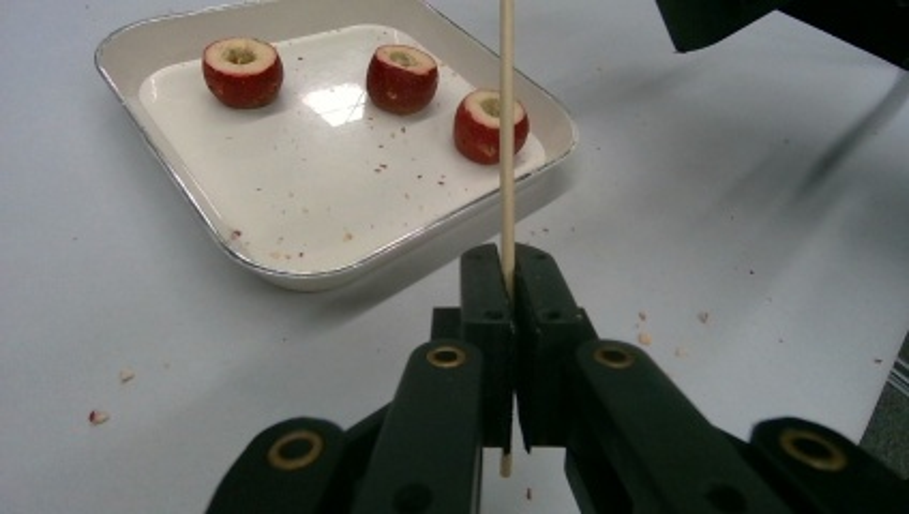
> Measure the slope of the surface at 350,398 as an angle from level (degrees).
0 deg
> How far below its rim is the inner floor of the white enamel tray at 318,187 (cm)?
1.5cm
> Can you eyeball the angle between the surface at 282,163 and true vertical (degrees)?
89 deg
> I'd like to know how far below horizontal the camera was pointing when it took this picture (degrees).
51 deg
